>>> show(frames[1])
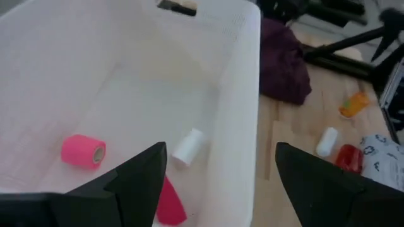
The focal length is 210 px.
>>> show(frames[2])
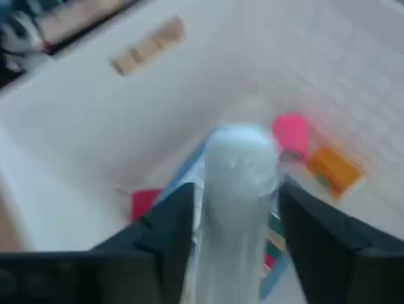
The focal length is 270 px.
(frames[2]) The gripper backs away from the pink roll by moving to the left.
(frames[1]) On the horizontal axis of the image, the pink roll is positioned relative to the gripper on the left.
